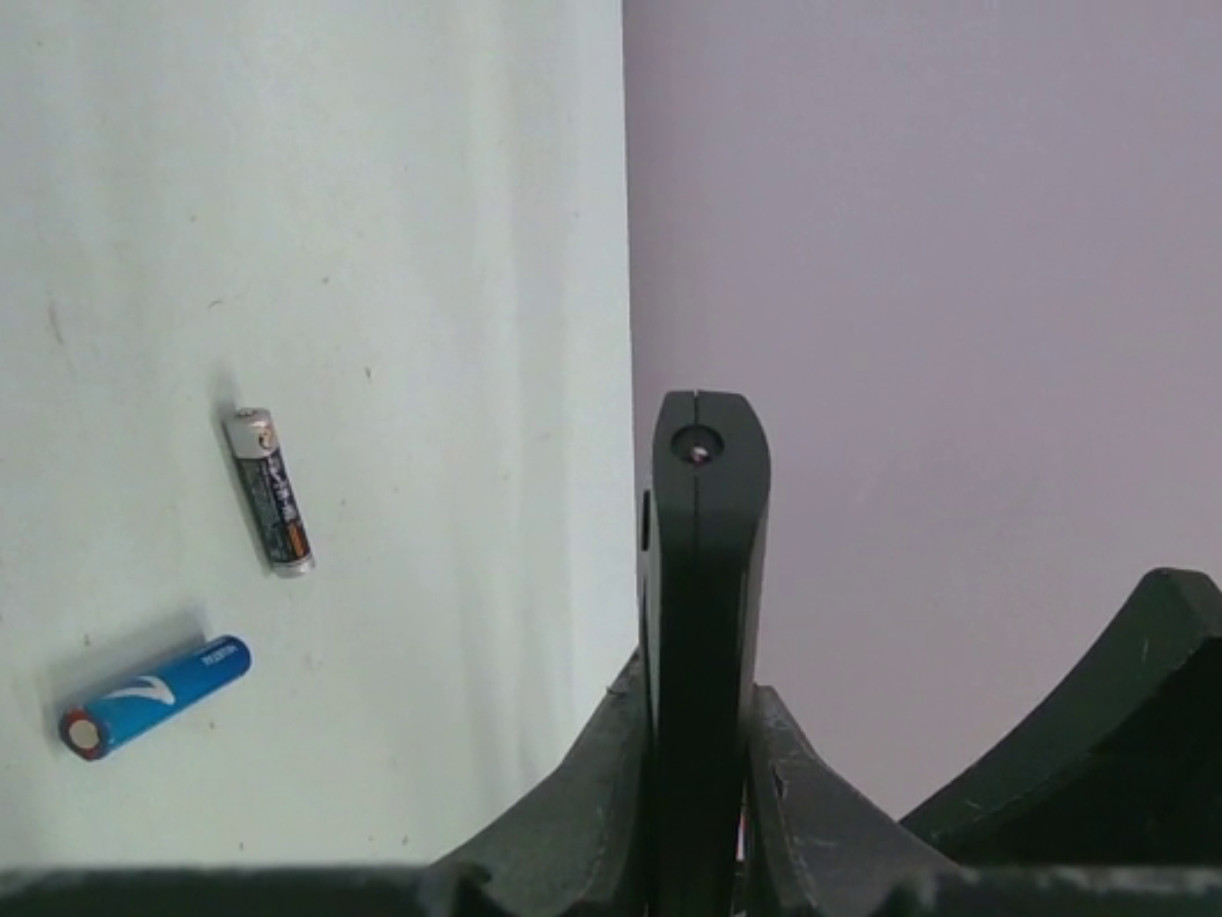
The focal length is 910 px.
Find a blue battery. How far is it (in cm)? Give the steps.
Location: (144, 700)
Edges: (68, 743), (248, 648)
Size in pixels = √((248 − 68)² + (743 − 648)²) = 204 px
Physical size ≈ 4.3 cm
Distance = focal length × physical size ÷ size in pixels = 910 × 4.3 ÷ 204 = 19.2 cm
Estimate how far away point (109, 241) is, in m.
0.18
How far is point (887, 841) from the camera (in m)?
0.09
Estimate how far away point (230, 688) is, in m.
0.22
